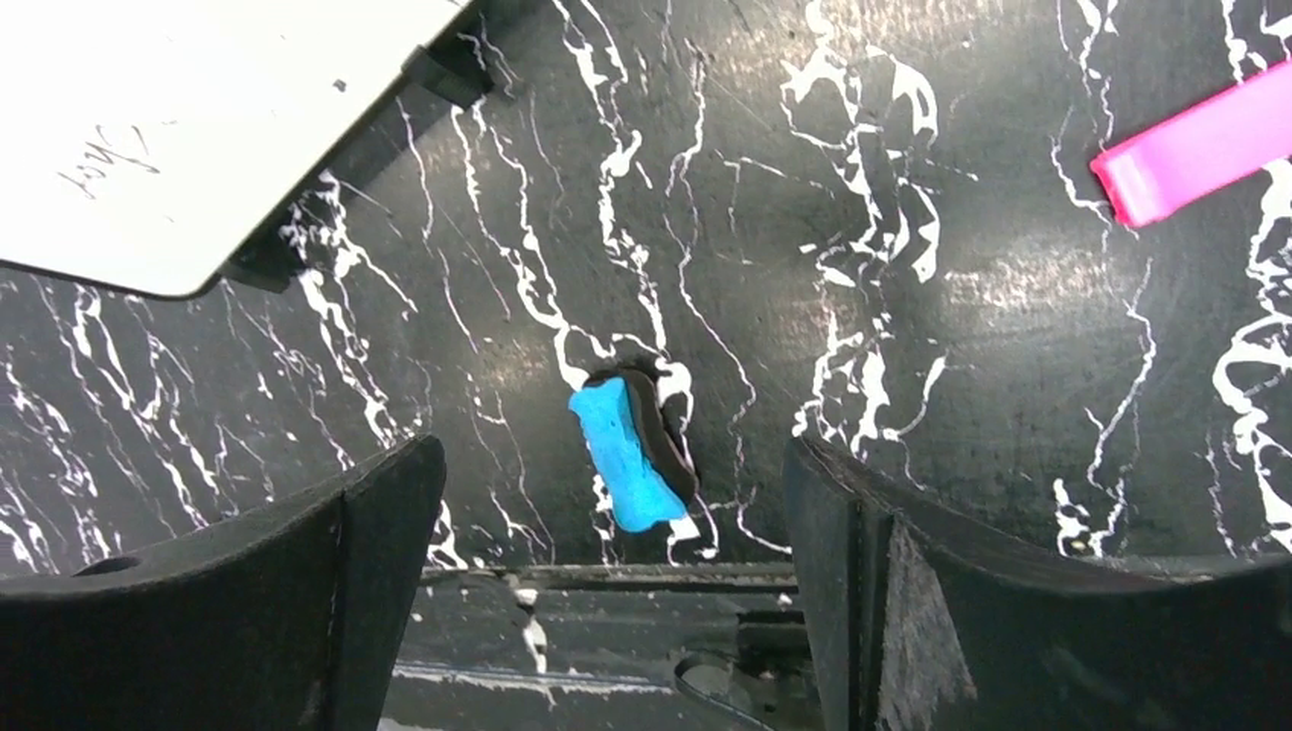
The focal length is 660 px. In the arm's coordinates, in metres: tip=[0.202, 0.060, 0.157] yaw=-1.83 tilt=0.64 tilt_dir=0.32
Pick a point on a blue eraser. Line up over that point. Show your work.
Blue eraser: pixel (648, 503)
Where the gripper would land: (749, 300)
Offset right in the image ≈ -0.036 m
Offset up in the image ≈ -0.092 m
Image right, in the arm's axes = (cos(yaw), sin(yaw)) = (cos(-1.83), sin(-1.83)) = (-0.256, -0.967)
Image up, in the arm's axes = (-sin(yaw), cos(yaw)) = (0.967, -0.256)
Move = offset right × image right + offset up × image up = -0.036 × (-0.256, -0.967) + (-0.092) × (0.967, -0.256) = (-0.080, 0.058) m
New position = tip + move = (0.202, 0.060) + (-0.080, 0.058) = (0.122, 0.118) m
Length of the move = √((-0.080)² + 0.058²) = 0.099 m
Lined up to begin with (within 0.02 m)? 0.099 ≥ 0.02, so no
